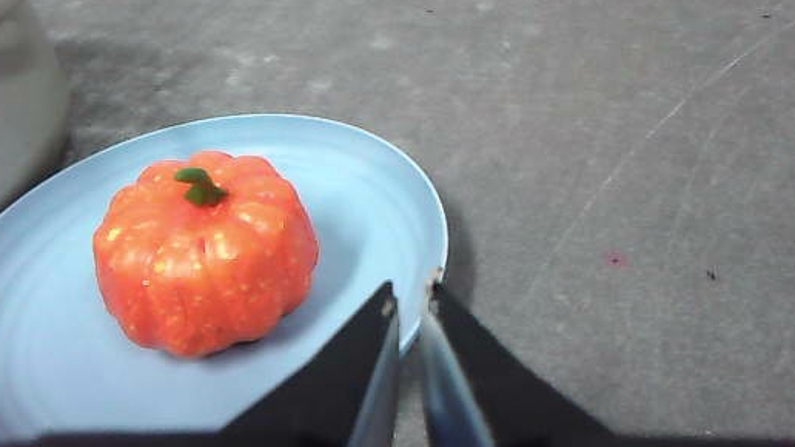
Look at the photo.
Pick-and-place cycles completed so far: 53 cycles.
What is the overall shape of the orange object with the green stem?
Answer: Rounded, with ribbed sides
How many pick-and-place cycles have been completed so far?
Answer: So far, 53 cycles have been completed.
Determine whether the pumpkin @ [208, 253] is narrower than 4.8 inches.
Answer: Yep
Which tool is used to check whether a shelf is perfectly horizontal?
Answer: A spirit level
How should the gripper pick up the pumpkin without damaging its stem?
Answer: Grasp it gently by its sides
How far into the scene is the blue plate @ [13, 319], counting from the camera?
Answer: ~11.0 inches
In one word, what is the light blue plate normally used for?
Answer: Serving
